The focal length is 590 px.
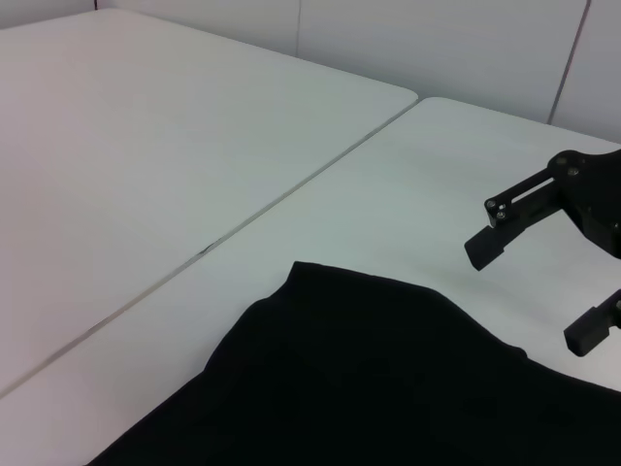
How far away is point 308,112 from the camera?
2.382ft

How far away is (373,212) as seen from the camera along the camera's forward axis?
0.541m

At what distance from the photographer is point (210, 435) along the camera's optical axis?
0.313m

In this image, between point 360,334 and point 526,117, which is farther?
point 526,117

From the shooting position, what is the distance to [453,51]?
0.798 meters

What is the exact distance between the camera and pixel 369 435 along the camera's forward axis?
1.059ft

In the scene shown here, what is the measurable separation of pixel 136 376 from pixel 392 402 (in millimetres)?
152

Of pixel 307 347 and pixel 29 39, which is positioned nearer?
pixel 307 347

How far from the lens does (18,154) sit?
564 millimetres

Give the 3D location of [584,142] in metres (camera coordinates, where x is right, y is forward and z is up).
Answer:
(0.338, 0.720, 0.114)

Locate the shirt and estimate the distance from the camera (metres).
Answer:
[369,387], 0.349 metres

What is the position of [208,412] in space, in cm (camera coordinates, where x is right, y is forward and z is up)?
(-5.2, 32.5, -9.6)

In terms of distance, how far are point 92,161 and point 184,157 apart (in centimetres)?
8.6

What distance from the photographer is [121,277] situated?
0.428m

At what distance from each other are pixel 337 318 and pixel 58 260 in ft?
0.687

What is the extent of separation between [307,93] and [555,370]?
499mm

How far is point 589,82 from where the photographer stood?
0.737 meters

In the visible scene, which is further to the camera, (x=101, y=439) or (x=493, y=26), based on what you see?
(x=493, y=26)
